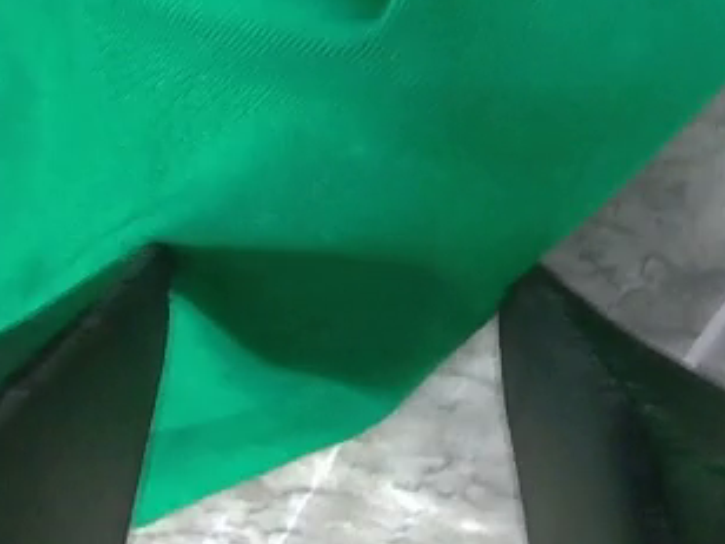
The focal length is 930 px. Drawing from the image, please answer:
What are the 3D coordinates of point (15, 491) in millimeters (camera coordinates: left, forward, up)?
(32, 88, -20)

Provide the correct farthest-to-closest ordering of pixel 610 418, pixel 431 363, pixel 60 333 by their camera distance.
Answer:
pixel 431 363 → pixel 60 333 → pixel 610 418

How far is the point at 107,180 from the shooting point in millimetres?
161

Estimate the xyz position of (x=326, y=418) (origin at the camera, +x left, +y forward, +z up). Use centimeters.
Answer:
(0.6, 16.7, -2.5)

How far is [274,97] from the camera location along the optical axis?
12.8 centimetres

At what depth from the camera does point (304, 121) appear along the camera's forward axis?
0.128m

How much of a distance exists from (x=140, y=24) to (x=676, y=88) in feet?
0.253

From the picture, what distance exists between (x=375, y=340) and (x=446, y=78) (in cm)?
4.8

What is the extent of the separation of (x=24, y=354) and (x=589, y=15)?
7.7cm

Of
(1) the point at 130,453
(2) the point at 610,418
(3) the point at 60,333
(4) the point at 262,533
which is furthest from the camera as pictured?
(4) the point at 262,533

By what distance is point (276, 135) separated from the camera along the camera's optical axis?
13.1 centimetres

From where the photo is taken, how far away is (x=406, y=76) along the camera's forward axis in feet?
0.392

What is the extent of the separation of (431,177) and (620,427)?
0.054 metres

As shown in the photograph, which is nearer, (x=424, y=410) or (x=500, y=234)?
(x=500, y=234)

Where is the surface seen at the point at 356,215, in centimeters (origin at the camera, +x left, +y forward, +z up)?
(0.1, 13.4, 0.8)

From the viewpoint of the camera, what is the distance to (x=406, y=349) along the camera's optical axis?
151mm

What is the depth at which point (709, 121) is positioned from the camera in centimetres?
12.9

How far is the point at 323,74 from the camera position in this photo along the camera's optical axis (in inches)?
4.84

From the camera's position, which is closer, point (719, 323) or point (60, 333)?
point (60, 333)

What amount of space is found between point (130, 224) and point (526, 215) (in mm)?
70

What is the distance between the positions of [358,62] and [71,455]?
0.059 meters

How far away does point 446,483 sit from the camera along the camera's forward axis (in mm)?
179

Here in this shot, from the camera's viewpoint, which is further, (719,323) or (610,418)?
(719,323)
